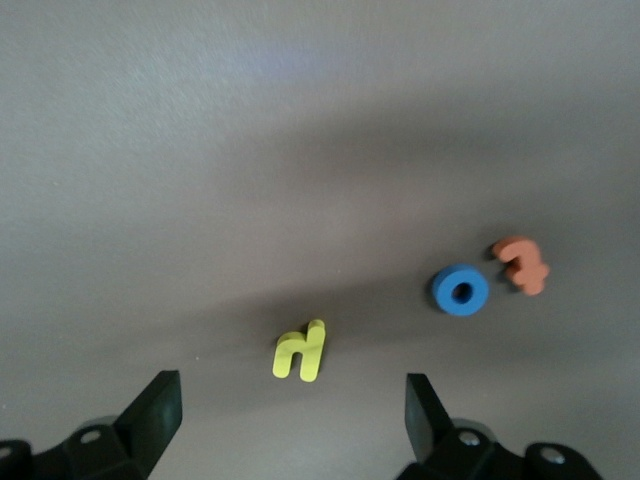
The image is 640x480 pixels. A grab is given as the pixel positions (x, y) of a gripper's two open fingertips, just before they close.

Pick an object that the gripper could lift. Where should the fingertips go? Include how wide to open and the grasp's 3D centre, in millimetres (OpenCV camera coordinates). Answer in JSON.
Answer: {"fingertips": [[457, 336], [458, 235]], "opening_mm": 55, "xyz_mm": [67, 23, 192]}

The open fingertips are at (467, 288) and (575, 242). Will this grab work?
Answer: No

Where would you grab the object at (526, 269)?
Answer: [[500, 218], [533, 306]]

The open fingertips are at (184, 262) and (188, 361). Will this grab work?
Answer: No

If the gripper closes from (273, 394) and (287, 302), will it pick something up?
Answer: Yes

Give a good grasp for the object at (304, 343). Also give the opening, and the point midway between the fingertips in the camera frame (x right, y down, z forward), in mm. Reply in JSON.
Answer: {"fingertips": [[255, 343], [342, 350]], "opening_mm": 45, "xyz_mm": [-12, 55, 201]}

